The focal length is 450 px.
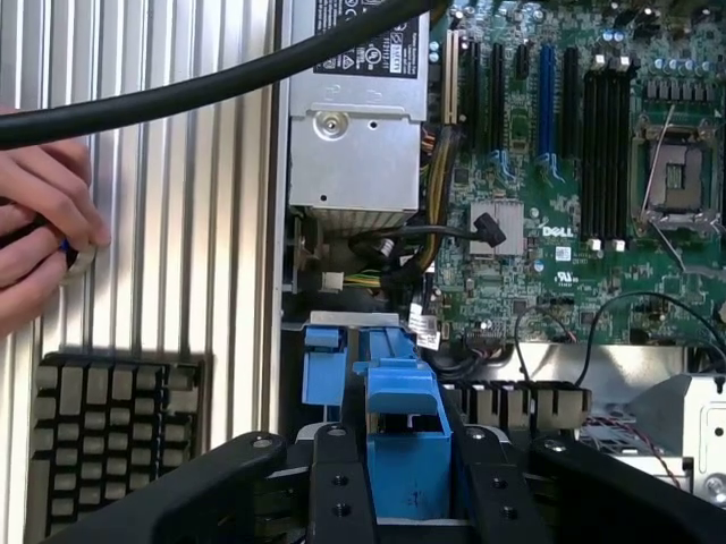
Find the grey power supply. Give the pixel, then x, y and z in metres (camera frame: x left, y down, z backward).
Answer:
(357, 126), at (0.002, -0.073, -0.215)

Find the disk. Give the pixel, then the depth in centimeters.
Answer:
[403, 459], 11.2 centimeters

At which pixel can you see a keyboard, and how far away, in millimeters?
[115,431], 342 millimeters

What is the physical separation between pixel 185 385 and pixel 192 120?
221 millimetres

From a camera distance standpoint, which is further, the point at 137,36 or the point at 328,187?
the point at 137,36

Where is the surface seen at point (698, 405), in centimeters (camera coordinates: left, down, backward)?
(-22.3, 8.5, -29.4)

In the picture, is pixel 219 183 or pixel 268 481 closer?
pixel 268 481

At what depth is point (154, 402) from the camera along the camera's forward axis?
34.3cm

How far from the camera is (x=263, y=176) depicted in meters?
0.381

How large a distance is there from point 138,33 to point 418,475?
1.383 feet

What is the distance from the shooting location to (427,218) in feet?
0.948

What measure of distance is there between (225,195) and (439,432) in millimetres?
318

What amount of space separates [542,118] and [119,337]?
399 millimetres

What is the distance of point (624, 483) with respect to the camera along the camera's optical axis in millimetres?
88

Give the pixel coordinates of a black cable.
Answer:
(171,95)

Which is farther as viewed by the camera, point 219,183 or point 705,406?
point 219,183

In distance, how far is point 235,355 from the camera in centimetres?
38.0

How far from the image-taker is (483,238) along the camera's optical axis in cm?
30.1

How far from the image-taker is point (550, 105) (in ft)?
1.198

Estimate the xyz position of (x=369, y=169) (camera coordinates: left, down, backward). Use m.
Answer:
(-0.003, -0.052, -0.216)

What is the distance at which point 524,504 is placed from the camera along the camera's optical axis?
8.0 centimetres

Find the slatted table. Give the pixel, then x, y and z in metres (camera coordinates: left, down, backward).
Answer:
(194,251), at (0.144, -0.022, -0.380)
